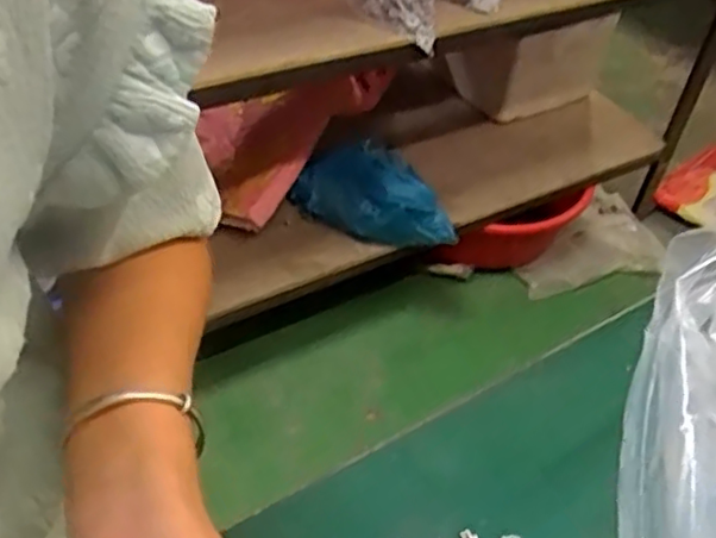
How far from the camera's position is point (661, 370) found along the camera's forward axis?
0.897 ft

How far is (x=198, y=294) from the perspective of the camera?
374mm

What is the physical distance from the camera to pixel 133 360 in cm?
32.1

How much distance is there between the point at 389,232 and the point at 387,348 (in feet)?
0.927

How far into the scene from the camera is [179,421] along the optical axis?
29.9 centimetres

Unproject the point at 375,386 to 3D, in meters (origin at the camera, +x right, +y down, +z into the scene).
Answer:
(0.031, 0.208, 1.318)

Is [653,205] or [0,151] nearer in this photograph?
[0,151]

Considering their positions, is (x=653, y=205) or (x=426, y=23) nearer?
(x=426, y=23)

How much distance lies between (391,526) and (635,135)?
1.316 m

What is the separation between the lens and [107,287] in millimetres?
349

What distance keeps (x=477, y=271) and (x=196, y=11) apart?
4.168 feet

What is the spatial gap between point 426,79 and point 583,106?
33.8 cm

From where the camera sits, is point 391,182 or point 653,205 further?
point 653,205

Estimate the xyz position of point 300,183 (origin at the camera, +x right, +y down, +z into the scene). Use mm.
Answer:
(-101, -148, 1296)

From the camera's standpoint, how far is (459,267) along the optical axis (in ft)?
4.901

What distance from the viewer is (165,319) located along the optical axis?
341 mm

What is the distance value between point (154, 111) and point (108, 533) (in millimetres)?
150

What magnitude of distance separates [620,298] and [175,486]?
1296 mm

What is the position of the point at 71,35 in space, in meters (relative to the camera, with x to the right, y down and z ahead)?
(-0.097, -0.079, 0.251)

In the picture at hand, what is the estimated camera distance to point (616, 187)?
5.614 feet

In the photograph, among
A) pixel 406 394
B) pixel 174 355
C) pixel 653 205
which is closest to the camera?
pixel 174 355

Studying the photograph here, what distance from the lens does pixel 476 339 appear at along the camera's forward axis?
4.656 ft

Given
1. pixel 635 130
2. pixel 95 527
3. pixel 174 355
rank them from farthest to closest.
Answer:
pixel 635 130, pixel 174 355, pixel 95 527
